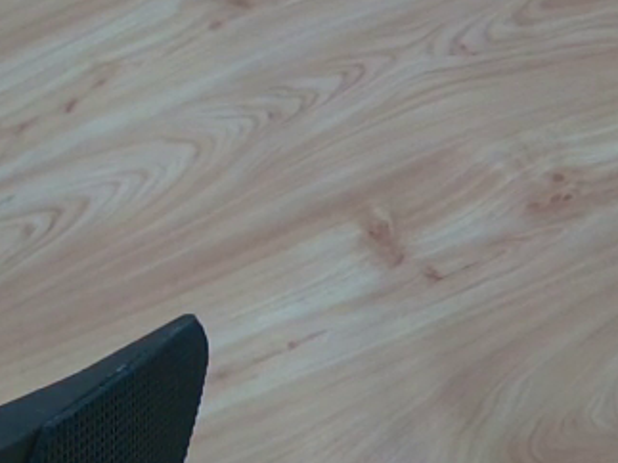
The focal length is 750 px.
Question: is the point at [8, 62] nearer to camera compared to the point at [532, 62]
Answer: nope

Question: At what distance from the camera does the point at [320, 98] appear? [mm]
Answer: 412 mm

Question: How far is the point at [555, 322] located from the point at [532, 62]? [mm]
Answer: 140 mm

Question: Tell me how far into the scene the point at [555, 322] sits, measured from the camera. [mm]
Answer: 333 mm

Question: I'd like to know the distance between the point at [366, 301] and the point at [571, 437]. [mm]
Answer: 115 mm

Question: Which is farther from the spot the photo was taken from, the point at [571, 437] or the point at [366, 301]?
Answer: the point at [366, 301]

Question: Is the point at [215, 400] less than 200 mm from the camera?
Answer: nope

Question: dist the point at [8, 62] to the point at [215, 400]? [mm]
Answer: 258 mm

